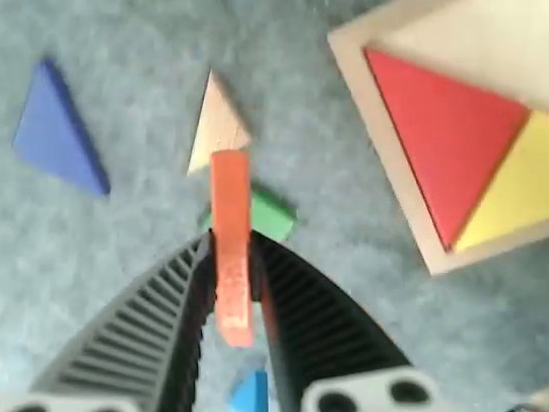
The estimated depth of the tray located at <382, 142> from the camera is one hundred ninety-four millimetres.
Seen from the camera, the dark blue triangle located at <55, 135> lies at a depth of two hundred four millimetres.
Between the wood-coloured triangle located at <217, 124> and the tray located at <382, 142>, the distance is seventy millimetres.
The depth of the spot at <483, 2> is one hundred seventy-five millimetres.
Comparing the spot at <540, 111> with the spot at <396, 399>, the object at greater depth is the spot at <540, 111>.
The camera is separated from the wood-coloured triangle located at <217, 124> by one hundred ninety-three millimetres.
